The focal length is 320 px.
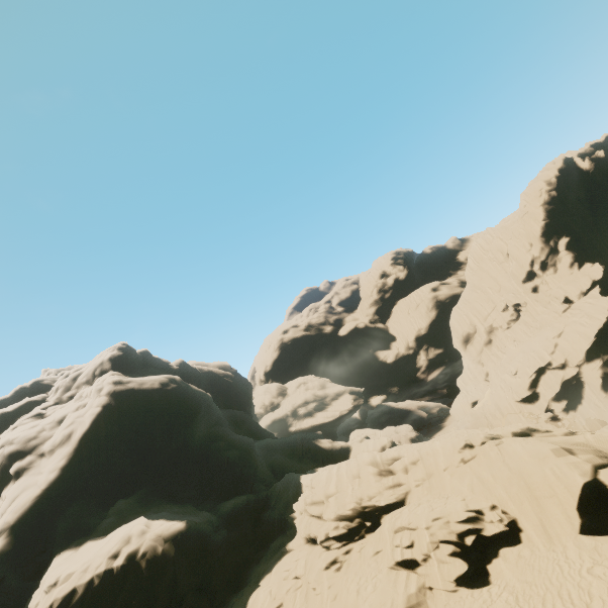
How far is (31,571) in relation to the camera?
73.7ft

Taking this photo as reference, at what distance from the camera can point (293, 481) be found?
29933 mm

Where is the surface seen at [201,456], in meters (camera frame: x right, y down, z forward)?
(-11.59, 17.20, 36.29)

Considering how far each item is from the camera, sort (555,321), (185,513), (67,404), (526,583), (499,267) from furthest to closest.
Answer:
(499,267) → (555,321) → (67,404) → (185,513) → (526,583)

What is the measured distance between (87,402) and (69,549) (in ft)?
59.6

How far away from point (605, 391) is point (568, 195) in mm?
31756

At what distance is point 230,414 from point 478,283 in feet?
202

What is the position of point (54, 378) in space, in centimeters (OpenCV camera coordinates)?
(-4129, 1233, 5310)

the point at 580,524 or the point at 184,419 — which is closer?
the point at 580,524

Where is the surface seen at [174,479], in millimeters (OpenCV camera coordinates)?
(-13095, 17701, 32379)

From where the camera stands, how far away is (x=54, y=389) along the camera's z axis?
154 feet

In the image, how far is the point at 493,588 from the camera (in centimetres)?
1300

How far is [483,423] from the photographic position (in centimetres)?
5505

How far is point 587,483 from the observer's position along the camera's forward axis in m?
13.7

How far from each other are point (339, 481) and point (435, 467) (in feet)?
23.9

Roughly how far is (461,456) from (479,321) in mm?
57857

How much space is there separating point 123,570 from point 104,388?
23532mm

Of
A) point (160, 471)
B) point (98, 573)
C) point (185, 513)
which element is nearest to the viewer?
point (98, 573)

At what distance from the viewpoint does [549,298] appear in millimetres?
54224

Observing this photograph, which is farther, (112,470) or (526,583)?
(112,470)

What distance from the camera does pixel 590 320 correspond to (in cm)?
4472

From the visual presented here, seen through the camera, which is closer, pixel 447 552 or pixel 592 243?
pixel 447 552

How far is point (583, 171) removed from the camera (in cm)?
5218
